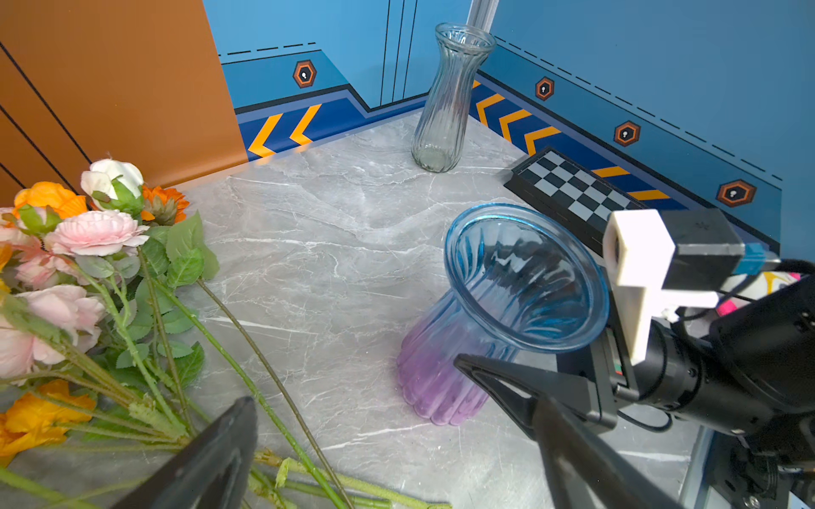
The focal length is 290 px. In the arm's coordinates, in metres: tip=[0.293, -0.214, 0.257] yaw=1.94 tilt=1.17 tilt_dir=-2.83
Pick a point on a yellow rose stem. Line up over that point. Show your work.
Yellow rose stem: pixel (120, 319)
Going straight down, the gripper lands at: (358, 477)
Offset right in the image ≈ -0.236 m
Offset up in the image ≈ 0.107 m
Image right, in the arm's axes = (cos(yaw), sin(yaw)) = (cos(1.94), sin(1.94)) = (-0.361, 0.933)
Image up, in the arm's axes = (-sin(yaw), cos(yaw)) = (-0.933, -0.361)
Move = offset right × image right + offset up × image up = -0.236 × (-0.361, 0.933) + 0.107 × (-0.933, -0.361) = (-0.015, -0.259) m
Target = tip + move = (0.293, -0.214) + (-0.015, -0.259) = (0.278, -0.473) m
Distance to move = √((-0.015)² + (-0.259)²) = 0.259 m
Lined up already (within 0.02 m)? 0.259 ≥ 0.02, so no
